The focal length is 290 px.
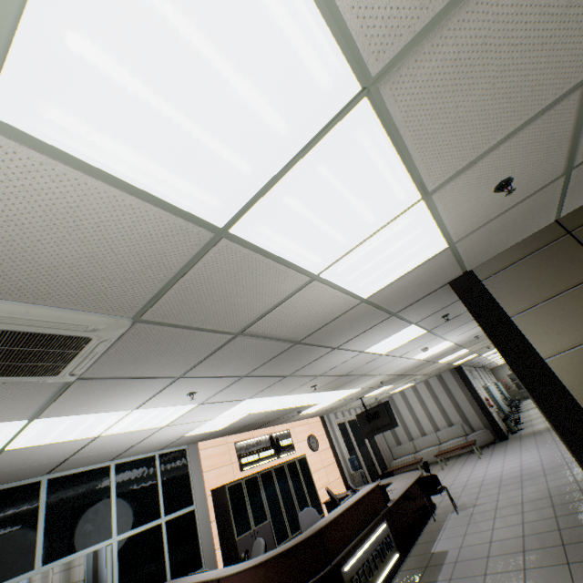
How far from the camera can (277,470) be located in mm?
7996

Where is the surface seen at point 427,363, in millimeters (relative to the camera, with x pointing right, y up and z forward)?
(4336, -2277, 9281)

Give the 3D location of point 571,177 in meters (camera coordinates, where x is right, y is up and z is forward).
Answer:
(2.38, 0.97, 2.48)

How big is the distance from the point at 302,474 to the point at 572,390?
7.70m

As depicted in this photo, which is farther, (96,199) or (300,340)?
(300,340)

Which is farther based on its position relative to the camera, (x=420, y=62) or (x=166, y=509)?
(x=166, y=509)

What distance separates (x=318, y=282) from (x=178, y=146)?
5.26 feet

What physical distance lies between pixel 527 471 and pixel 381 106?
974 centimetres

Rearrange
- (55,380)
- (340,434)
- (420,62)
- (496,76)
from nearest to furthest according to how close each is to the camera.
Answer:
(420,62)
(496,76)
(55,380)
(340,434)

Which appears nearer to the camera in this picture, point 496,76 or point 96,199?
point 96,199

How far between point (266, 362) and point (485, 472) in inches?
353

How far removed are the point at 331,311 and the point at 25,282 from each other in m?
2.46

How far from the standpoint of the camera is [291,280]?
2350 millimetres

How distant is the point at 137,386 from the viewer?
3.10m

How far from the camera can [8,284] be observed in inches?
58.2

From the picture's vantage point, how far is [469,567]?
426 centimetres

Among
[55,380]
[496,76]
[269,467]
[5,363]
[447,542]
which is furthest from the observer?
[269,467]

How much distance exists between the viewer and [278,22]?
0.97m

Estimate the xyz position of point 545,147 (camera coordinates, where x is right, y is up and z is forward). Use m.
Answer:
(1.75, 1.00, 2.01)

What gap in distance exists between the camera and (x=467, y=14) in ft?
3.75

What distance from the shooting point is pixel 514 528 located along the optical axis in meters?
4.85

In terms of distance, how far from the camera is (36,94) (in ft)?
3.01

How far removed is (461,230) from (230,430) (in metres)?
7.03
